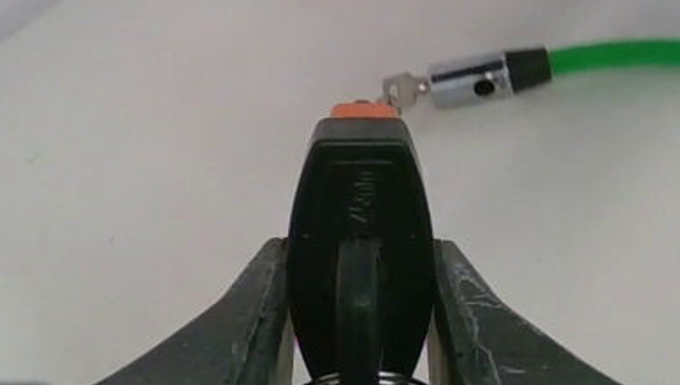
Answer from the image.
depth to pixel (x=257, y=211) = 0.375 m.
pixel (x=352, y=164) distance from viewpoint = 0.120 m.
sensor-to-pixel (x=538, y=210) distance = 0.317 m.
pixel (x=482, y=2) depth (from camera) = 0.430 m.
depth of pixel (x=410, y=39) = 0.428 m.
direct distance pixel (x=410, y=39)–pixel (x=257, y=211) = 0.137 m.
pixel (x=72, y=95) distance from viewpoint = 0.512 m.
